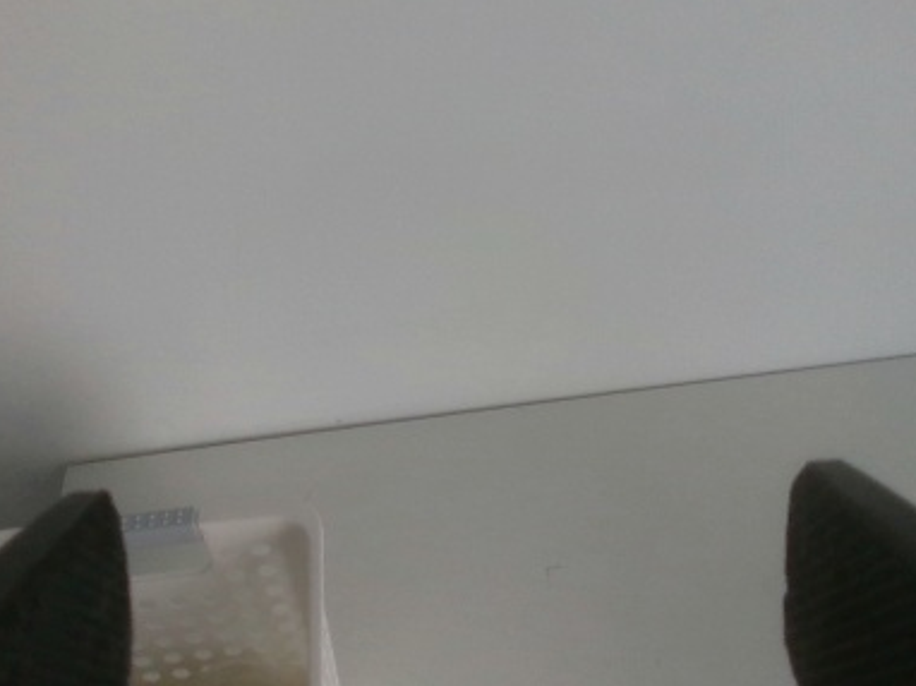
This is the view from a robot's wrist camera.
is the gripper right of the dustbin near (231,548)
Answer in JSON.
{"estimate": true}

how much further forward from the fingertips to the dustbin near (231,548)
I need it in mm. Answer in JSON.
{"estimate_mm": 302}

